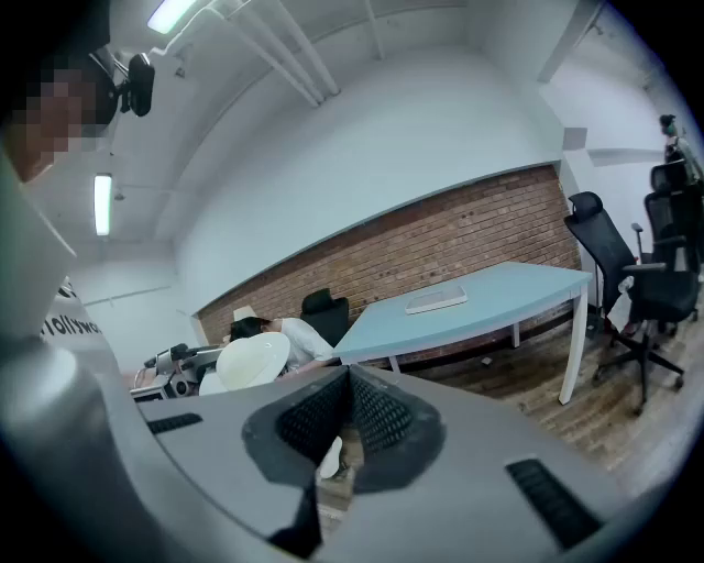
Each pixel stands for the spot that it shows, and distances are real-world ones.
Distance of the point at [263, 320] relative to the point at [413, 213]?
131 cm.
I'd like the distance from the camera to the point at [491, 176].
92 cm.
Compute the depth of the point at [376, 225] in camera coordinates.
135 cm.
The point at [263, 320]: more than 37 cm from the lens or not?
Yes.
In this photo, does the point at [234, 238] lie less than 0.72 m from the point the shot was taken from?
No.
